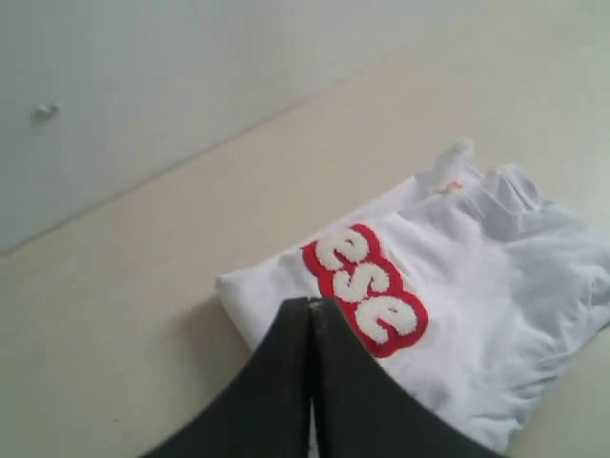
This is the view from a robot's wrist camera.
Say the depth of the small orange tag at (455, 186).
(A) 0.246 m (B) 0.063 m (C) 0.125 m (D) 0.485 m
D
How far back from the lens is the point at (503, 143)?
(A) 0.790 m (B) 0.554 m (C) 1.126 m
B
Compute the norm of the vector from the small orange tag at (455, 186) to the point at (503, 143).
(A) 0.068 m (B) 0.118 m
B
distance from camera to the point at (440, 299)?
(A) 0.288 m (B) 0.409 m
B
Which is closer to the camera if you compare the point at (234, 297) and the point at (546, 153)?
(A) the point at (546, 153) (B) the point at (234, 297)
B
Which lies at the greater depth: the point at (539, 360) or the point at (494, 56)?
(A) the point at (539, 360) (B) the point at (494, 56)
B
